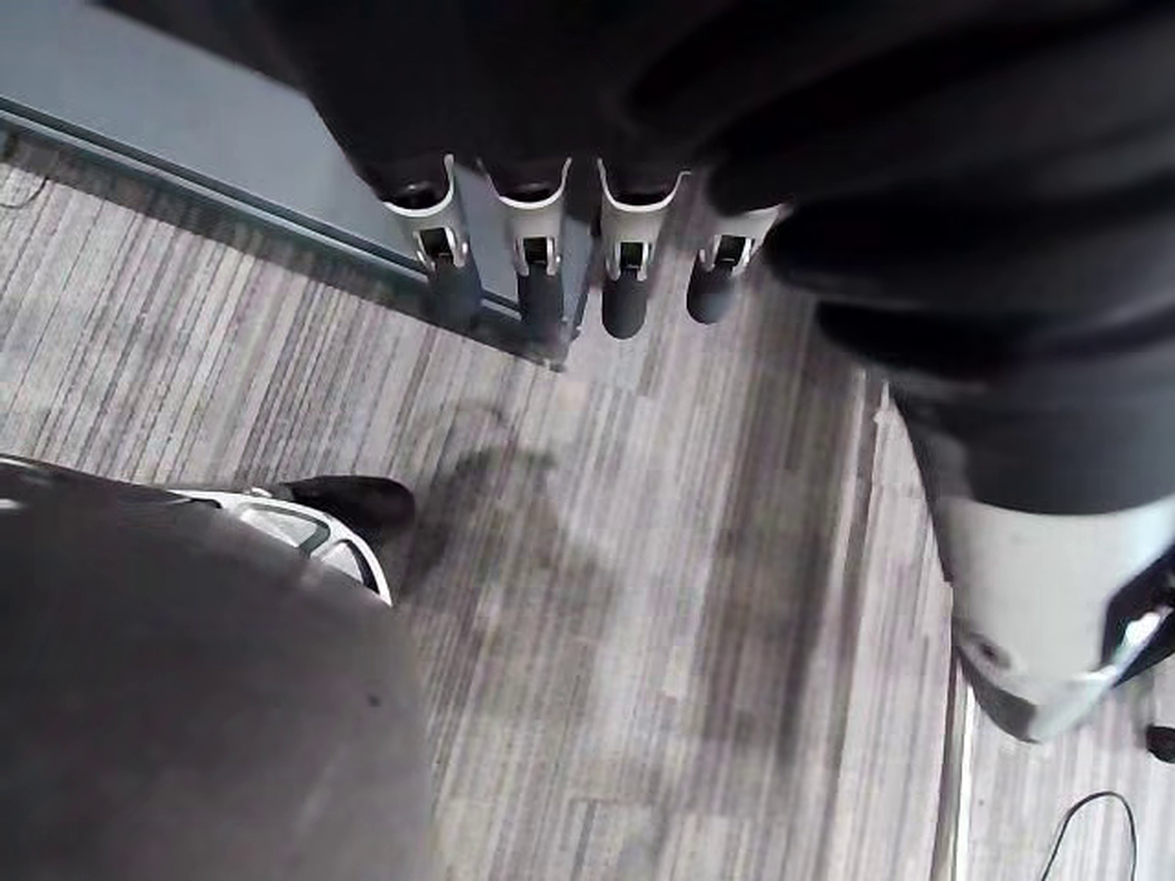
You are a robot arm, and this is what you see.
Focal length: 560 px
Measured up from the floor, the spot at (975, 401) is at 21.9 inches.
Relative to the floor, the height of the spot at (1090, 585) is 21.5 inches.
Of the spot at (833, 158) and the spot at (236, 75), the spot at (833, 158) is higher.
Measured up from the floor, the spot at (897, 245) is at 22.0 inches.
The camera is 23.9 inches above the floor.
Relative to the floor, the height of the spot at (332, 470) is 0.0 inches.
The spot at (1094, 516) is 21.9 inches above the floor.
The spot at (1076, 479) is 21.9 inches above the floor.
